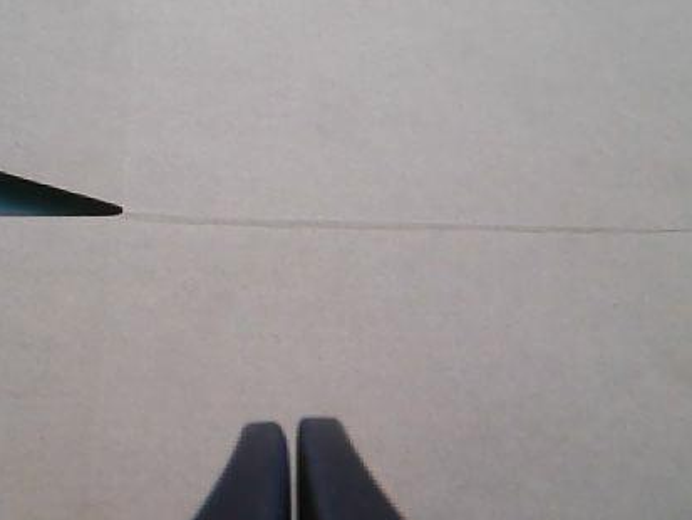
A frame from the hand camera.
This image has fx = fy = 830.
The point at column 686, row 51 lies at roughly 31.7 centimeters from the camera.
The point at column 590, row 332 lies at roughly 26.0 centimeters from the camera.
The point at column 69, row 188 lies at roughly 25.9 centimeters from the camera.
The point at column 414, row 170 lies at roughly 27.9 centimeters from the camera.
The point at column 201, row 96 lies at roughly 28.2 centimeters from the camera.
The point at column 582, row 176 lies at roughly 28.6 centimeters from the camera.
